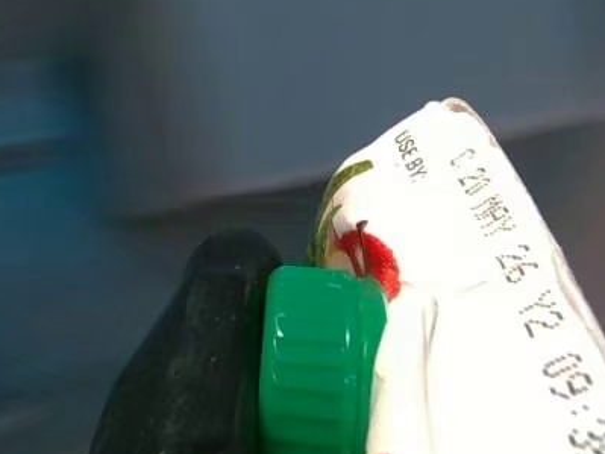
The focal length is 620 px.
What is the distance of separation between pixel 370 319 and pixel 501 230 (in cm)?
2.0

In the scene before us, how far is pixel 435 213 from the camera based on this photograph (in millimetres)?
80

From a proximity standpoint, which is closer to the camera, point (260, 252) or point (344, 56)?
point (260, 252)

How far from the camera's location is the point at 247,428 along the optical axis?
0.06 m

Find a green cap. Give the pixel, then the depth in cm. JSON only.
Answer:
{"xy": [314, 387], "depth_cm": 6.6}

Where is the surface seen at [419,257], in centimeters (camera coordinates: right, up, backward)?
(1.4, -0.4, -7.7)

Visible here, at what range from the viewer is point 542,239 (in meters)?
0.07

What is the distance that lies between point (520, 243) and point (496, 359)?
15 millimetres

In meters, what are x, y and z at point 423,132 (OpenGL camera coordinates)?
(0.017, 0.014, -0.090)

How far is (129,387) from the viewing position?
0.06m

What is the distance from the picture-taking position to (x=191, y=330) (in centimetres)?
6.6

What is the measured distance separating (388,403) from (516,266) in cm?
2.1

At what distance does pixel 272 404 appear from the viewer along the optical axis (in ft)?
0.22

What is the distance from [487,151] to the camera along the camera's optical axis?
84 millimetres

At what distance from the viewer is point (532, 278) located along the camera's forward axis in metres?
0.07

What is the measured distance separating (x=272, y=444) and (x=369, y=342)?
0.01m

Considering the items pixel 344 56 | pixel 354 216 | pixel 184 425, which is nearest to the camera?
pixel 184 425

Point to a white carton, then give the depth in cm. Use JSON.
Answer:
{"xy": [489, 351], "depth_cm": 6.7}

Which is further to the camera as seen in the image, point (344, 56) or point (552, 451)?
point (344, 56)
